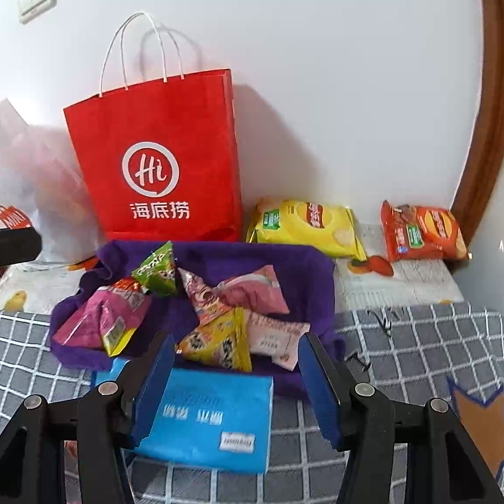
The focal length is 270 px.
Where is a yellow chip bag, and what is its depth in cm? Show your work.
Location: (305, 227)
Edges: (253, 215), (358, 236)
Apparent span = sqrt((358 - 253)^2 + (236 - 215)^2) = 107 px
True span ≈ 17.4 cm
Depth = focal length * true span / apparent span = 270 * 17.4 / 107 = 43.9 cm
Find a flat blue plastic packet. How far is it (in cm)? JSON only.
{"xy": [214, 425], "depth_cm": 18.5}
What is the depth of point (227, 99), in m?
0.27
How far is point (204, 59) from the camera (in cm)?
30.3
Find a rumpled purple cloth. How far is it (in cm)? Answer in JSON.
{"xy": [301, 268], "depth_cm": 36.4}
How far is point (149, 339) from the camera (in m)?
0.31
